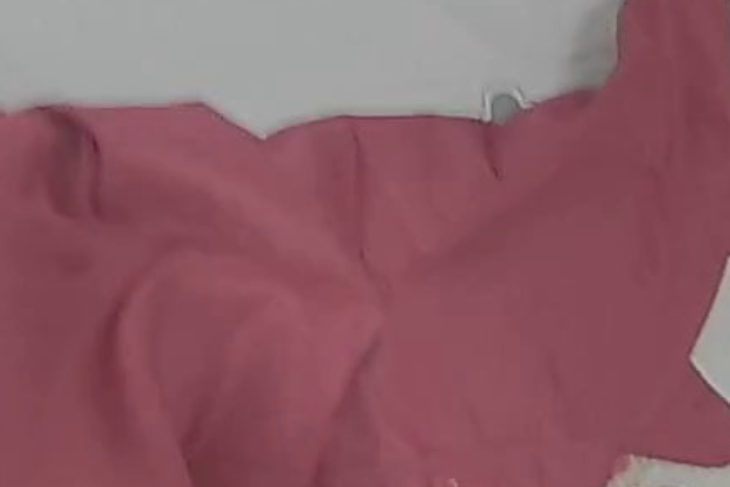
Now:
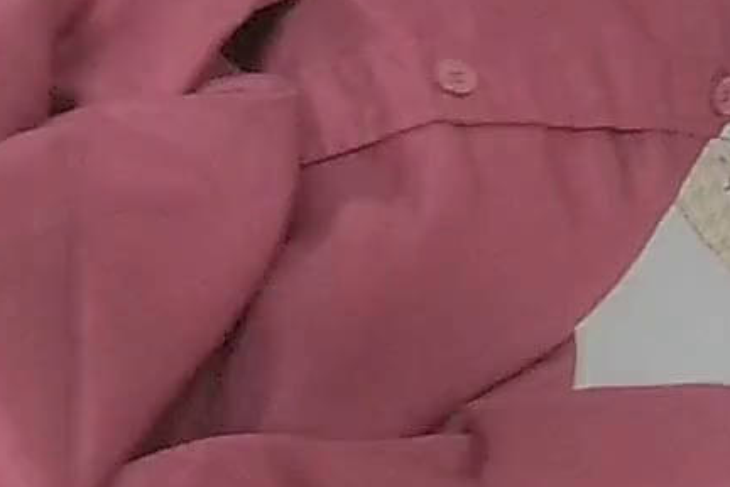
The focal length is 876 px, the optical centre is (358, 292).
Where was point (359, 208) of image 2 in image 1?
out of view
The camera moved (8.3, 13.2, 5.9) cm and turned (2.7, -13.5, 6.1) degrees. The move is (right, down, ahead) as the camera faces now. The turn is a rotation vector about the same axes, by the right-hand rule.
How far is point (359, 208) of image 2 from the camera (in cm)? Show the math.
Match in image 1: out of view, so can't triangulate
Estimated depth ≈ 20.6 cm
